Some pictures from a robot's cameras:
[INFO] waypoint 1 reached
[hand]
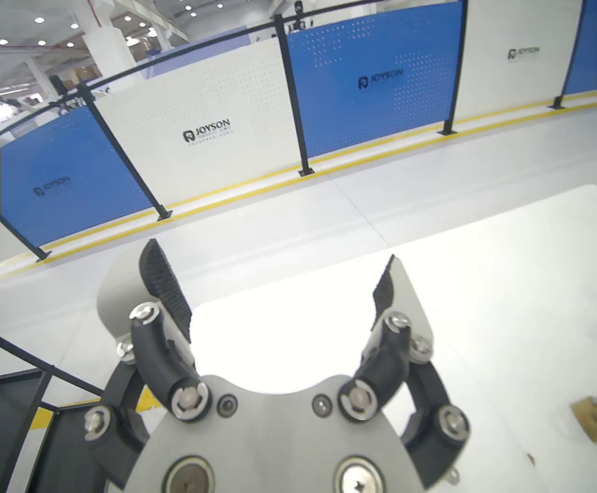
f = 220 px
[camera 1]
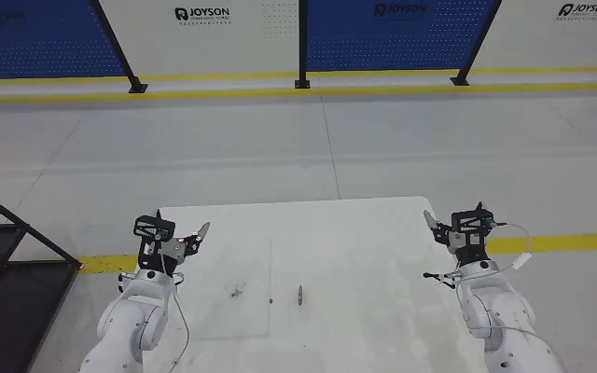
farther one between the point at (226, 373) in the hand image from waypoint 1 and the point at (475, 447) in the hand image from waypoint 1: the point at (226, 373) in the hand image from waypoint 1
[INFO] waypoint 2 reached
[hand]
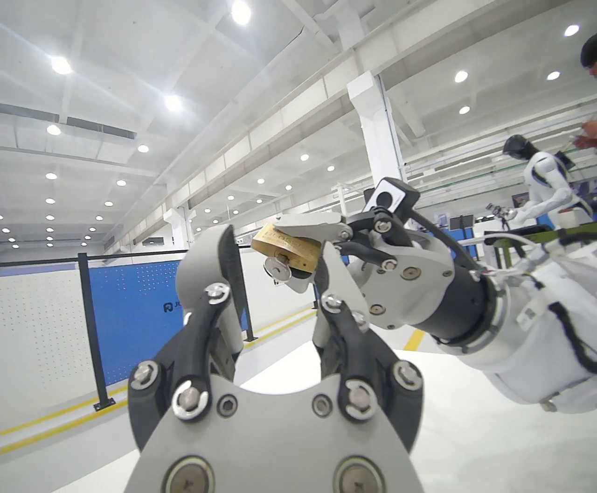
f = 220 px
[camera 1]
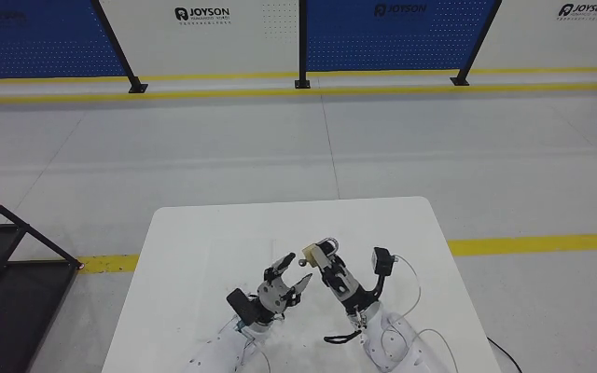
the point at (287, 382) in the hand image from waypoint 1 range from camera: 13.2in
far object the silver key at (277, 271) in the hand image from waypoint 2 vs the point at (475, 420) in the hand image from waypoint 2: the point at (475, 420) in the hand image from waypoint 2
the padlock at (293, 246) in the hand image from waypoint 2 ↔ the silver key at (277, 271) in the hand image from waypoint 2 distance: 0.8in
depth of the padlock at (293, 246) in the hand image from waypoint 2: 6.0in
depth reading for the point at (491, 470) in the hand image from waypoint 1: 8.2in
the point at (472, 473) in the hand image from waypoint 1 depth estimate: 8.3in
